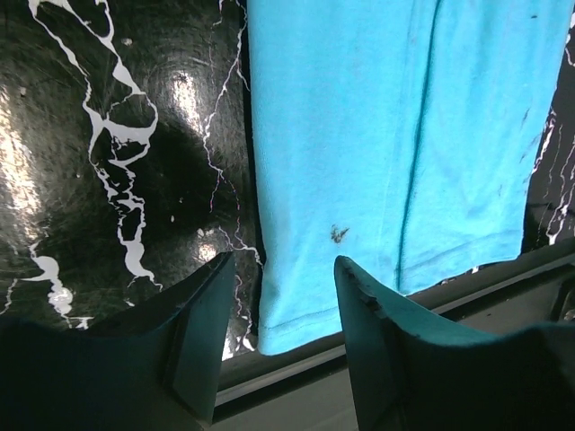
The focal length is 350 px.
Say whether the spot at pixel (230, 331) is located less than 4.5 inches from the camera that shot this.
no

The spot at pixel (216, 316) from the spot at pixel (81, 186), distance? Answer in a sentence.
The spot at pixel (216, 316) and the spot at pixel (81, 186) are 3.0 inches apart.

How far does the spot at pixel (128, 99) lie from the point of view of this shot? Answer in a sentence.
The spot at pixel (128, 99) lies at roughly 5.3 inches from the camera.

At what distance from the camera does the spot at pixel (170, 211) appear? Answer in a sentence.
The distance from the camera to the spot at pixel (170, 211) is 6.2 inches.

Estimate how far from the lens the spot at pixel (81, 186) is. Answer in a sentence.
The depth of the spot at pixel (81, 186) is 5.4 inches.

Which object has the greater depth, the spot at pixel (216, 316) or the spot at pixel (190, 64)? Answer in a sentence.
Between the spot at pixel (216, 316) and the spot at pixel (190, 64), the more distant from the lens is the spot at pixel (190, 64).

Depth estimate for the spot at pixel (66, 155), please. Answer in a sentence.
Along the camera's viewing axis, the spot at pixel (66, 155) is 5.2 inches out.

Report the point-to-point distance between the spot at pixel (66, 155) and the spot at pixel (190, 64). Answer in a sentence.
Taking depth into account, the spot at pixel (66, 155) and the spot at pixel (190, 64) are 2.4 inches apart.

